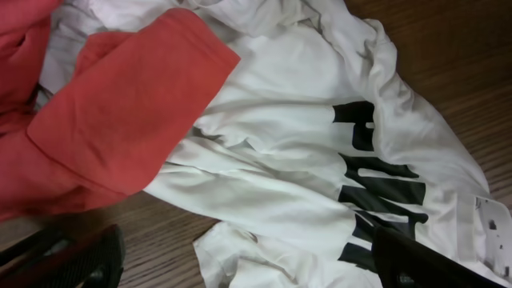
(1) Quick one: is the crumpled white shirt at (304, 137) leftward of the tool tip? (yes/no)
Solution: no
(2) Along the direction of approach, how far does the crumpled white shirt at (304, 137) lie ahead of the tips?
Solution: roughly 133mm
